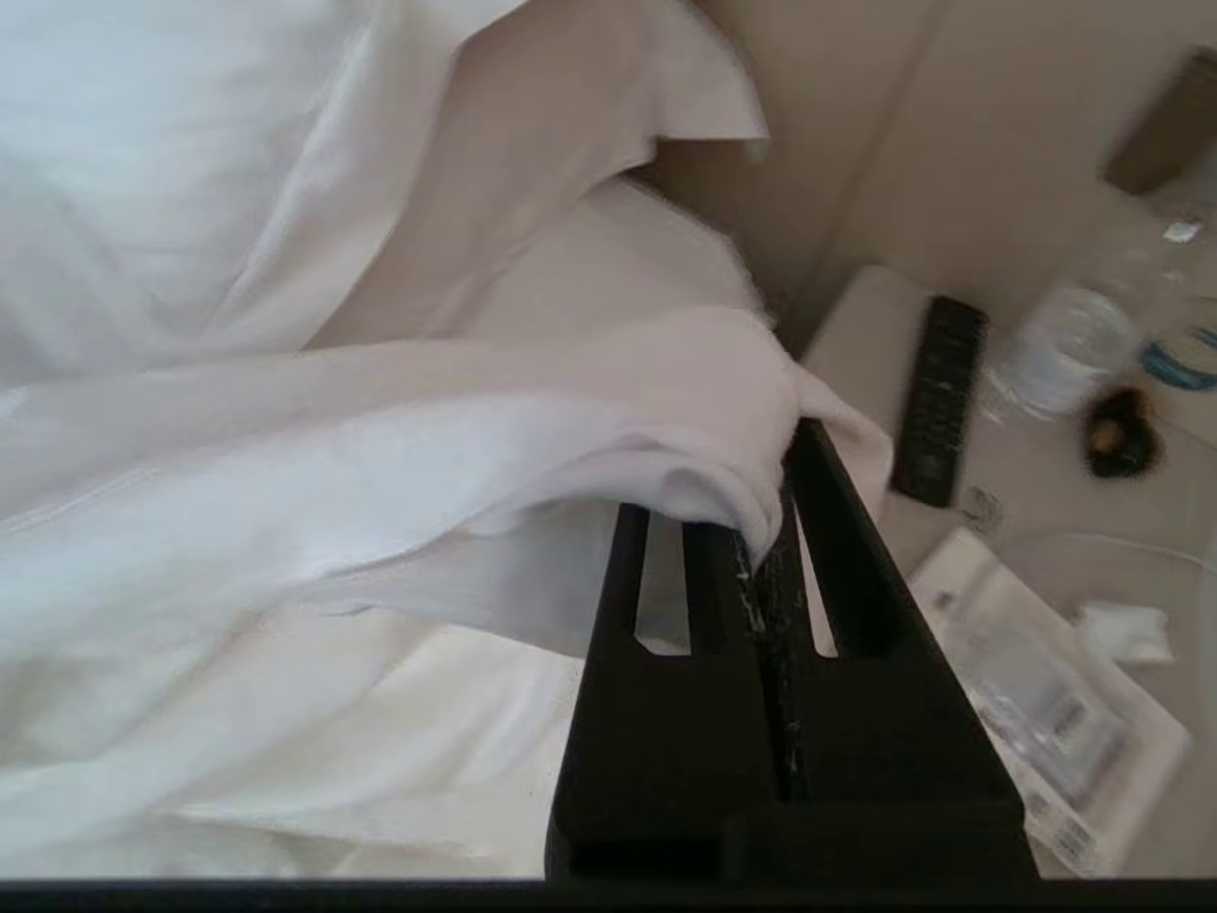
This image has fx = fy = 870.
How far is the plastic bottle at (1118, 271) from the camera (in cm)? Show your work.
Physical size: about 6.5 cm
Endpoints: (1088, 246), (1166, 313)
Apparent size = sqrt((1166 - 1088)^2 + (313 - 246)^2) = 103 px
Depth = focal length * physical size / apparent size = 870 * 6.5 / 103 = 54.9 cm
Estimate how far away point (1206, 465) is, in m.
0.636
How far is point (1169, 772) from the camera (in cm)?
50.2
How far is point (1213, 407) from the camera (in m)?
0.623
